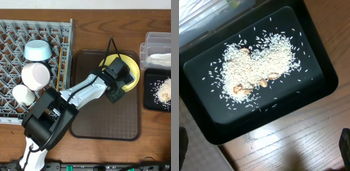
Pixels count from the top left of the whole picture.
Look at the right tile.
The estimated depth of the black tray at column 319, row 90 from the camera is 30.1 centimetres.
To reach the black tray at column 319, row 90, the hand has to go right.
